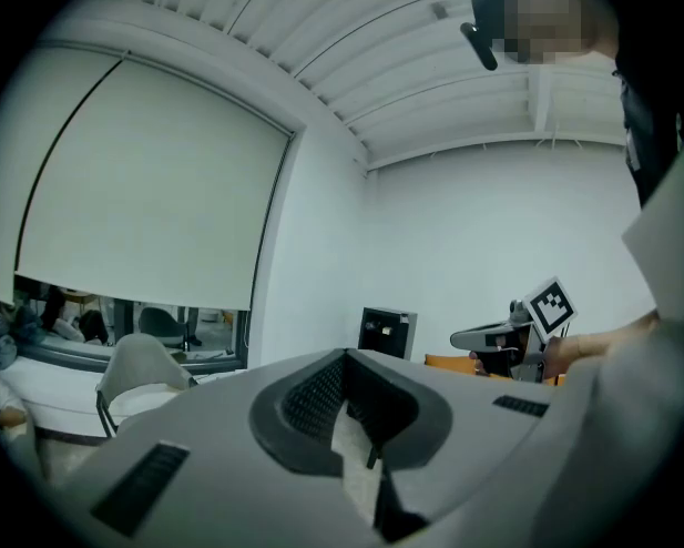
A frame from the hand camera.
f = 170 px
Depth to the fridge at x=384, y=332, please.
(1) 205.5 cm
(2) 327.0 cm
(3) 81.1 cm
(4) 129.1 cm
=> (4)
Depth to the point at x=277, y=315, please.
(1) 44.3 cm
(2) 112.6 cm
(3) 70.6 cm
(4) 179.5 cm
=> (2)
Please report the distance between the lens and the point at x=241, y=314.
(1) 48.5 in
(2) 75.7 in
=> (1)
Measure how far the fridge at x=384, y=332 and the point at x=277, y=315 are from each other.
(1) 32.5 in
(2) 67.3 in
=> (1)
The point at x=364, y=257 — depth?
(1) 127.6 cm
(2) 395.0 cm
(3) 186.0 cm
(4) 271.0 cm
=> (3)
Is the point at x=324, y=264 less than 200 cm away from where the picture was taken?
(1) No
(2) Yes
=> (2)
